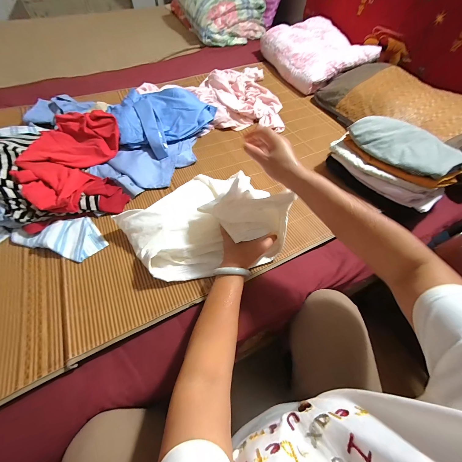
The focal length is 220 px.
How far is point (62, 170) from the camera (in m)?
0.55
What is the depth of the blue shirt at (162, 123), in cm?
73.5
